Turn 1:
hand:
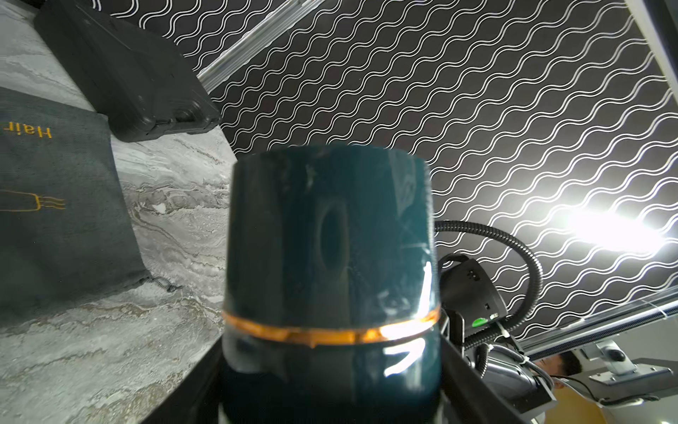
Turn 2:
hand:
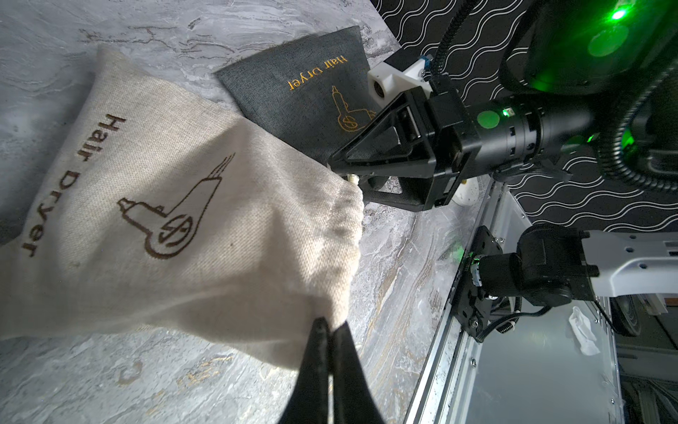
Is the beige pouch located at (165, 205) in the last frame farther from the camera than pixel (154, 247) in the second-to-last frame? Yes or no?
no
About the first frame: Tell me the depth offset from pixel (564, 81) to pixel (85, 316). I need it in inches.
approximately -11.2 inches
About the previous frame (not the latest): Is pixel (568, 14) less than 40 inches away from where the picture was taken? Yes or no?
yes
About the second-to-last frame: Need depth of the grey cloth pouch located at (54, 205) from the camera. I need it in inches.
approximately 10.4 inches
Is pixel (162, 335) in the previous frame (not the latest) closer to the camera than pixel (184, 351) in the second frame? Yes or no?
no
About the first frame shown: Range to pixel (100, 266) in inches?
approximately 10.9 inches
